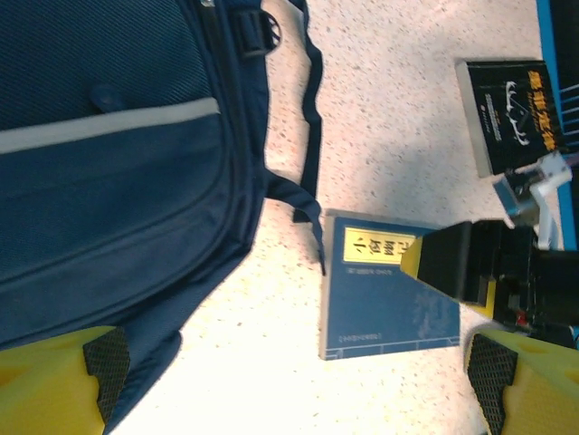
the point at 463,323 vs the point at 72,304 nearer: The point at 72,304
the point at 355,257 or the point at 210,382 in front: The point at 210,382
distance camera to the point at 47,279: 169 mm
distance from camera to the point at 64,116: 171 mm
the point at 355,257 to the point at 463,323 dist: 188 mm
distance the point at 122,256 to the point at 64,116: 75 mm
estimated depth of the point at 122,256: 188 mm
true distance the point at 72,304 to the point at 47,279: 18 mm
